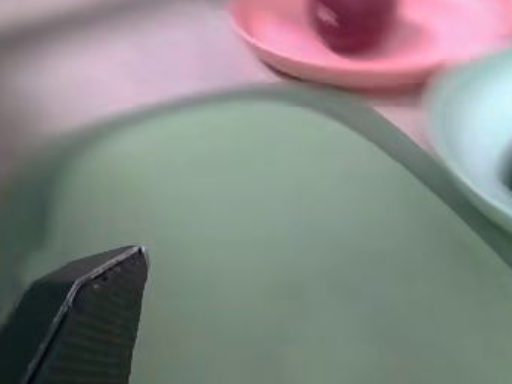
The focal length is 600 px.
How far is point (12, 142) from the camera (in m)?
0.328
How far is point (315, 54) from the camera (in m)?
0.379
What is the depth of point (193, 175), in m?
0.294
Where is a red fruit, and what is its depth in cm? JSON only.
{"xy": [353, 0], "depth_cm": 36.1}
